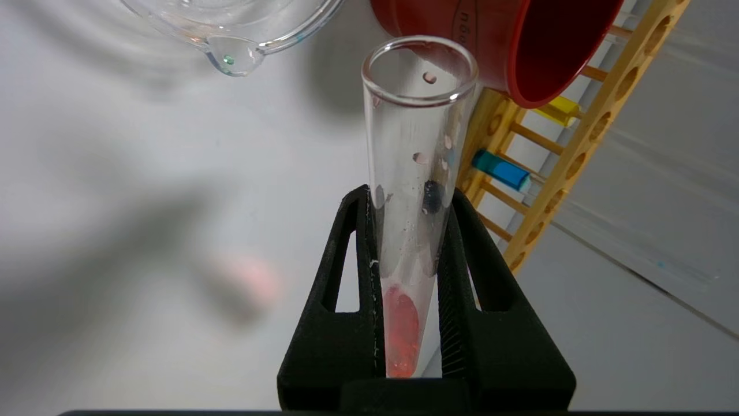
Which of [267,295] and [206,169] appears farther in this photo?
[267,295]

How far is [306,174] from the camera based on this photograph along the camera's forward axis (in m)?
0.228

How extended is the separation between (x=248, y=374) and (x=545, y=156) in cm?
41.5

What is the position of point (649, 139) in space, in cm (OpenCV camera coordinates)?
(29.7, -7.8, 39.9)

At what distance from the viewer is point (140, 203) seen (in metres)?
0.168

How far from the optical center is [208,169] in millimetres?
181

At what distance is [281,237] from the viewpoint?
24.4cm

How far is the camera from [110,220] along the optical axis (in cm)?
16.3

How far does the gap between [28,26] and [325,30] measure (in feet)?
0.365

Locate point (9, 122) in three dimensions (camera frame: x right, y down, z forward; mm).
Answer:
(-119, -30, 123)

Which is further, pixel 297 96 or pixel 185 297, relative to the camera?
pixel 185 297

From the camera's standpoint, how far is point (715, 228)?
0.370 meters

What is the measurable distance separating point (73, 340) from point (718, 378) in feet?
1.795

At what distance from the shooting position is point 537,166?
47.1 centimetres

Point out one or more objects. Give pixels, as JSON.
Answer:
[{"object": "clear container", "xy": [234, 54]}]

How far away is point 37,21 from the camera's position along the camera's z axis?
4.51 inches

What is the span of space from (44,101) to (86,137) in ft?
0.056

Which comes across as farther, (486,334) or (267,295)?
(267,295)
